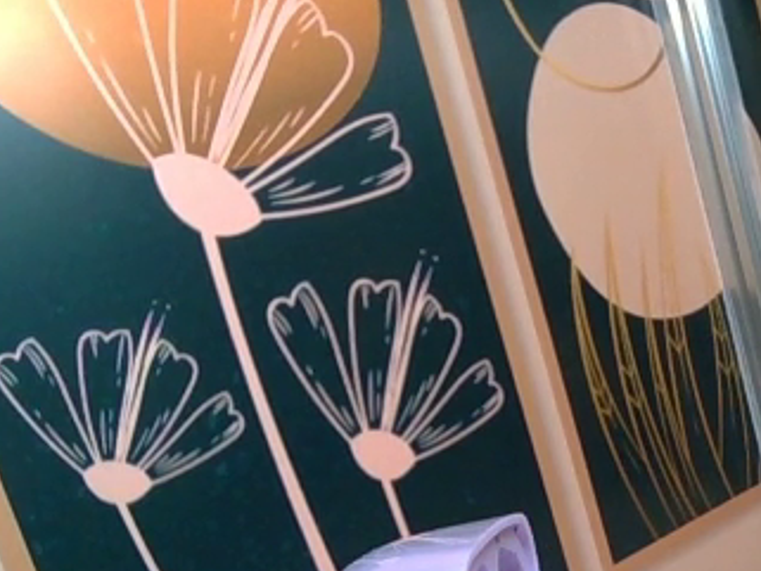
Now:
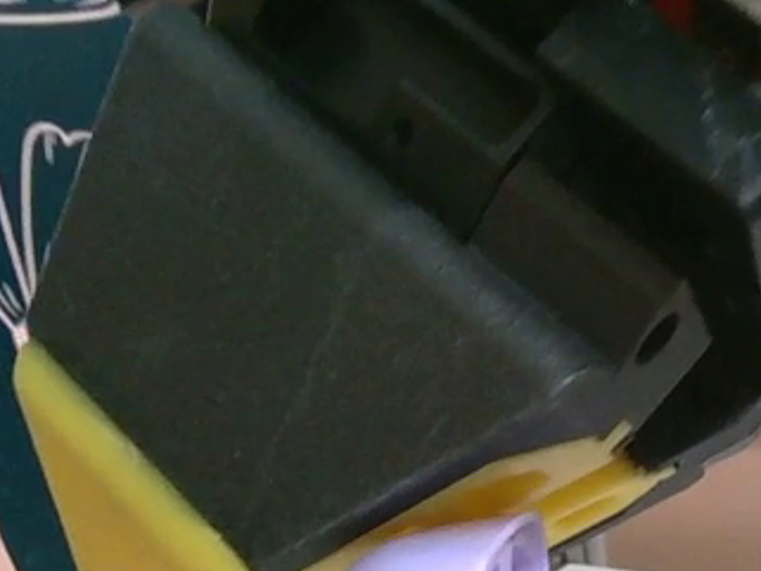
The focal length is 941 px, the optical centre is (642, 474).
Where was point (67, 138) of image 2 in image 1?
[376, 287]
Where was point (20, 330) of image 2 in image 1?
[354, 442]
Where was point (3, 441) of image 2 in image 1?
[349, 531]
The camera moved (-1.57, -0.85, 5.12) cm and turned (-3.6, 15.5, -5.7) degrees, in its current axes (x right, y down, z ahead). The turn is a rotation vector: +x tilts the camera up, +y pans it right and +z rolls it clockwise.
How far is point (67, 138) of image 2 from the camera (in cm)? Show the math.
Same point in image 1: (376, 287)
Lens distortion: too large to triangulate
Estimated depth ≈ 44.8 cm
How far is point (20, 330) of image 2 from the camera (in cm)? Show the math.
Same point in image 1: (354, 442)
Lens distortion: too large to triangulate
Estimated depth ≈ 43.4 cm
